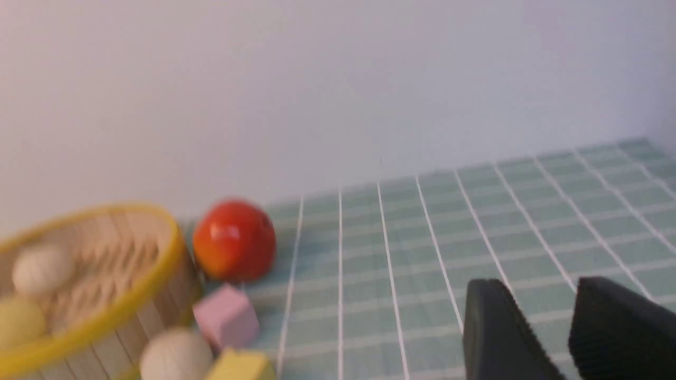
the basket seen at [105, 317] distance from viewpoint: 36 centimeters
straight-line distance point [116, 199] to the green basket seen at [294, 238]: no green basket in view
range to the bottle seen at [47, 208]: no bottle visible
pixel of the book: book not found
